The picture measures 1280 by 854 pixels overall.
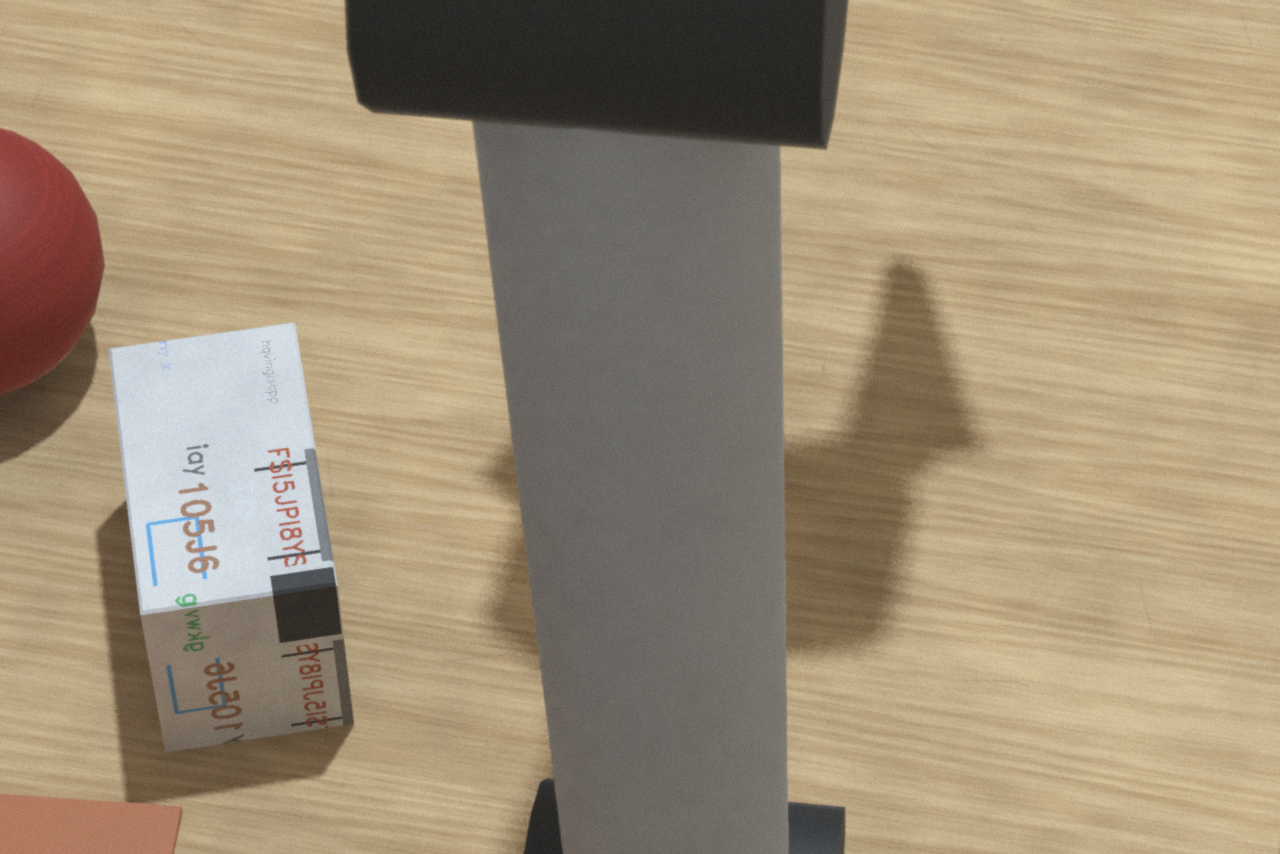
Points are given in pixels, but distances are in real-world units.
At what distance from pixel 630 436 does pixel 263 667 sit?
38.5cm

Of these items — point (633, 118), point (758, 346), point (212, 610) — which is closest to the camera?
point (633, 118)

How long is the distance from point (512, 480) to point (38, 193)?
0.503ft

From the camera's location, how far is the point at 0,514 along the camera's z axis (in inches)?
43.48

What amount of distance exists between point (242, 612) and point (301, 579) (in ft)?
0.057

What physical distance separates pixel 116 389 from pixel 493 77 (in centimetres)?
50.2

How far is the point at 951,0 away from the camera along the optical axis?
4.044 feet

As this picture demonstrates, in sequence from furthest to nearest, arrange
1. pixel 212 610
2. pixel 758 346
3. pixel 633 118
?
1. pixel 212 610
2. pixel 758 346
3. pixel 633 118

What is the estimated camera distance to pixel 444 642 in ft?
3.519

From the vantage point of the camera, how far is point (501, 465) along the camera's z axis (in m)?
1.113

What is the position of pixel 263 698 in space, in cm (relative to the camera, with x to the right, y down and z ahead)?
(-9.9, 7.1, 103.9)

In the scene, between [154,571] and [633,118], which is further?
[154,571]

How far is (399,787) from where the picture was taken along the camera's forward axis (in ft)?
3.418

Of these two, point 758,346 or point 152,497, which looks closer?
point 758,346

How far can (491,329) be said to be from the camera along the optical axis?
1.146 meters

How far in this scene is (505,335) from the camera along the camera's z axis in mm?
660

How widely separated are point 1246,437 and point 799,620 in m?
0.142

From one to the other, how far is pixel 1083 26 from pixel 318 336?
0.262 m

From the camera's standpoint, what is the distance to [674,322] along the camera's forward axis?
0.633 metres

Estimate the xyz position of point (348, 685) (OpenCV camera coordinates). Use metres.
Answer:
(-0.077, 0.068, 1.041)

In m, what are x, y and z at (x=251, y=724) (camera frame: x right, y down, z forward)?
(-0.103, 0.079, 1.047)

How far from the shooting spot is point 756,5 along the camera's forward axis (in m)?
0.552
